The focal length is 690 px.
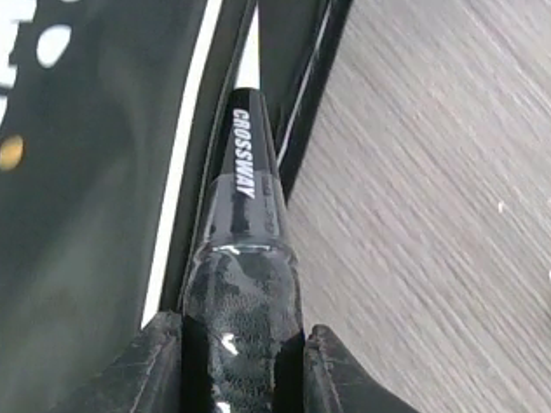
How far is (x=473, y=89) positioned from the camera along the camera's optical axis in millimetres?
303

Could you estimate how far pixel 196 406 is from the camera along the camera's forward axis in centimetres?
9.4

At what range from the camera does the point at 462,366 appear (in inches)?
10.27

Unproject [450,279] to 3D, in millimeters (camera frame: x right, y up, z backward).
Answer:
(69, -29, -272)

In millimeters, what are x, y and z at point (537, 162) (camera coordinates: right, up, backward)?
(111, 18, -295)

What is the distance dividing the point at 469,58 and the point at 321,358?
0.741 ft

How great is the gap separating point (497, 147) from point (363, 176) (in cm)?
6.1

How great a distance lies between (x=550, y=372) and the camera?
26.4 centimetres

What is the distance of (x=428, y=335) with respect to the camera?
0.263 metres

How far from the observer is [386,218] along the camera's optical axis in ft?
0.911

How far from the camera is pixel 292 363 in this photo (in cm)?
11.4

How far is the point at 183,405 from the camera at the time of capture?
0.308 ft

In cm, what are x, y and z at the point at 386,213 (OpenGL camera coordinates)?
(4.5, -0.3, -27.8)

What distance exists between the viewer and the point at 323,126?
288 millimetres

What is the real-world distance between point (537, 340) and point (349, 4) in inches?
6.33
